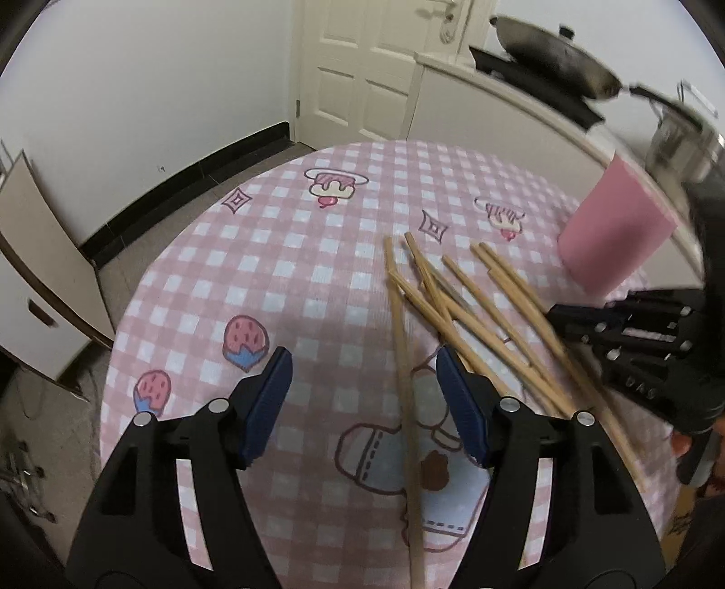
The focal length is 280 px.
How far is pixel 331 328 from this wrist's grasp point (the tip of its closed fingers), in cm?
2.8

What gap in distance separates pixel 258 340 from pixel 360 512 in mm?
103

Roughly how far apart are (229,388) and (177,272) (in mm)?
88

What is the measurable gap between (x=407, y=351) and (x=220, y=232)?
0.486 ft

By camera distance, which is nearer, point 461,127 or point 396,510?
point 396,510

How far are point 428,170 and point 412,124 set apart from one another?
1.068 feet

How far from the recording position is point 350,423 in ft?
0.40

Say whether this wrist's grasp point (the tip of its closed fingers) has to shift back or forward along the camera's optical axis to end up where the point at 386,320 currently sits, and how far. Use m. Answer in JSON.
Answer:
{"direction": "forward", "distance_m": 0.028}

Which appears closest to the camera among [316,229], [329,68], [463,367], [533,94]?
[463,367]

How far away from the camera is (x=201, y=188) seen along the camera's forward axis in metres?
1.22

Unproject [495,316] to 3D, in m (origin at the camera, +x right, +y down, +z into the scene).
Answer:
(0.084, 0.024, 0.165)

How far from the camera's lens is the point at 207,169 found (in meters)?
1.25

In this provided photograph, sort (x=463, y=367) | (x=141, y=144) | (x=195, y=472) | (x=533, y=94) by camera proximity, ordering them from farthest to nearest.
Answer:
(x=141, y=144) → (x=533, y=94) → (x=463, y=367) → (x=195, y=472)

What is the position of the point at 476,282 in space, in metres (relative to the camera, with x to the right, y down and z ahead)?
(0.076, 0.002, 0.182)

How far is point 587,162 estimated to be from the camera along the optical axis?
1.037 feet

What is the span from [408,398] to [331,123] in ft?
4.78

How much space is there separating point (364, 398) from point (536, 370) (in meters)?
0.11

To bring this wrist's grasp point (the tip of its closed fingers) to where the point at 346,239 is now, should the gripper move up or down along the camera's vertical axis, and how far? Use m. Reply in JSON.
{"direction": "up", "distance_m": 0.062}

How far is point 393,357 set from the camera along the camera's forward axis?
5.74 inches

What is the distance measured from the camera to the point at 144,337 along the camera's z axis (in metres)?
0.13

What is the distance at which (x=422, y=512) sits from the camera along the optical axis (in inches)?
3.89

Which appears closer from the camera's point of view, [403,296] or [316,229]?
[403,296]

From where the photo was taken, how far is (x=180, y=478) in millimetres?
90

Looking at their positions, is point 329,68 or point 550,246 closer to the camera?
point 550,246

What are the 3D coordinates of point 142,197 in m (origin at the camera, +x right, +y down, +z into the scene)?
(-1.085, -0.401, 1.009)

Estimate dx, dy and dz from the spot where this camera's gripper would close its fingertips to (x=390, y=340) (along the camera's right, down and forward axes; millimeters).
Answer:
(14, -2, 21)

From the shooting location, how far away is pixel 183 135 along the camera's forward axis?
1.01m
